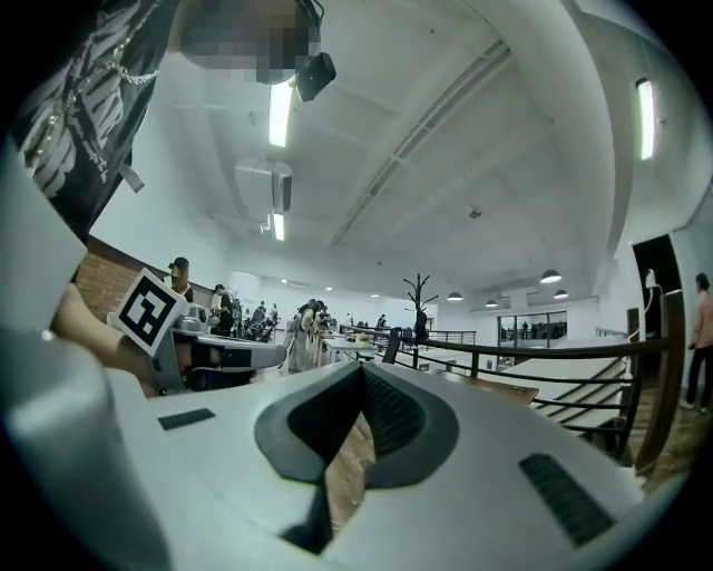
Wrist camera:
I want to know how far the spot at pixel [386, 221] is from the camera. 410 cm
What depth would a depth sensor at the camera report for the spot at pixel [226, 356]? 14 cm
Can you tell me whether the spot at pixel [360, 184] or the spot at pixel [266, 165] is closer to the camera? the spot at pixel [266, 165]
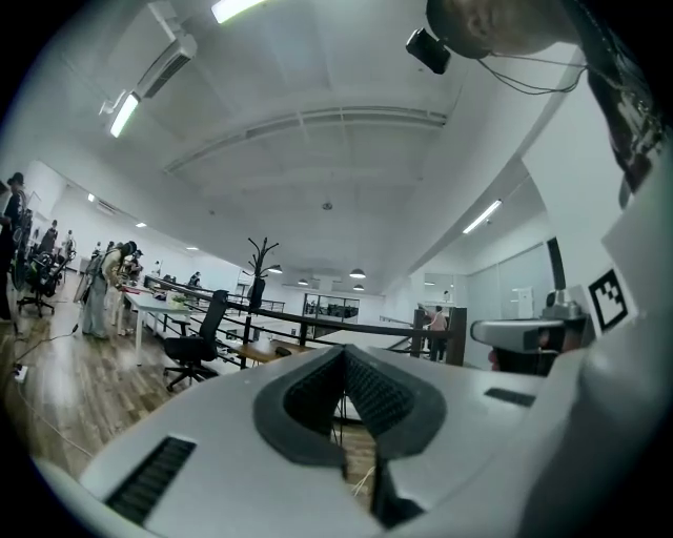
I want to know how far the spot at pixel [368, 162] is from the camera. 252 cm
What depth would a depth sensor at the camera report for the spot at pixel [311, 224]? 489 cm
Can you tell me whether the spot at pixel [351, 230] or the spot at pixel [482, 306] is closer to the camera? the spot at pixel [482, 306]
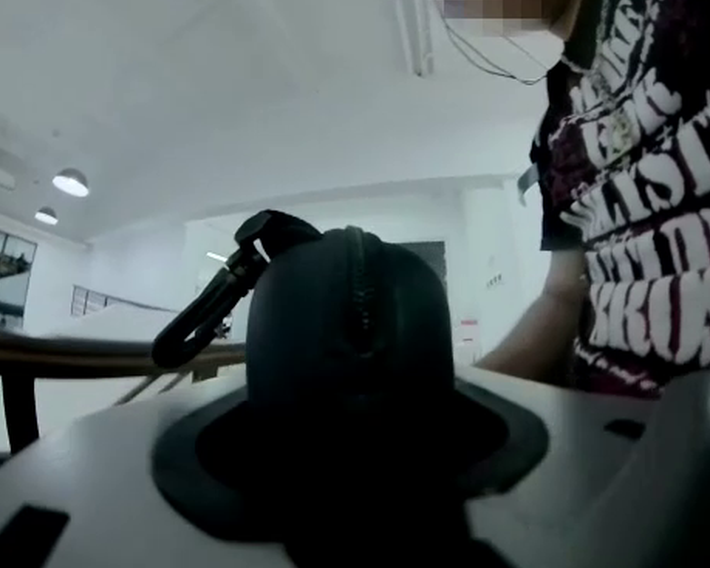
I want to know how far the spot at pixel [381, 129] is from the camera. 184 cm
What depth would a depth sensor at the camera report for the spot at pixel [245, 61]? 167 cm
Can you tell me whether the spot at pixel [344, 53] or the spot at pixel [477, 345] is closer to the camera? the spot at pixel [344, 53]
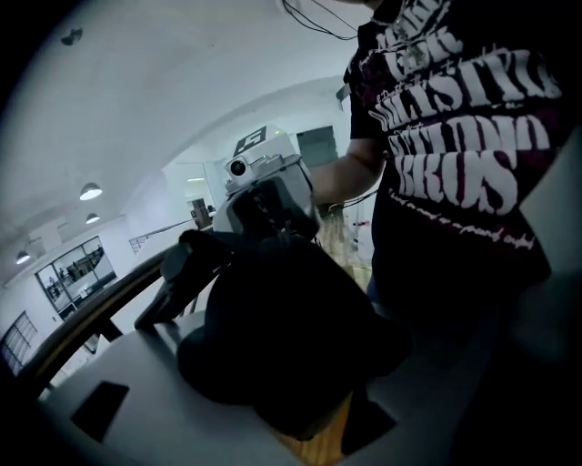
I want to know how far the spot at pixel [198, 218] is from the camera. 208 cm
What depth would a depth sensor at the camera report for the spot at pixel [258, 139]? 15 cm
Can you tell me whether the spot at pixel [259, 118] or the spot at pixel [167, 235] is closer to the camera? the spot at pixel [167, 235]
